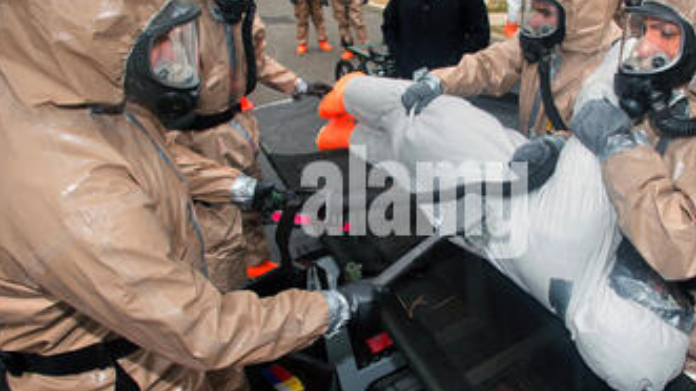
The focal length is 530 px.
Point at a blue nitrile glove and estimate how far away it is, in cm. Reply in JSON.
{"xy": [604, 129], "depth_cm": 105.9}
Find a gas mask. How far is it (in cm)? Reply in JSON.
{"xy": [167, 66], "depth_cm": 102.9}
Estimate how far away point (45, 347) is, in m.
1.03
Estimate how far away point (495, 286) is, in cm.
132.9
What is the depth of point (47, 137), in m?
0.88
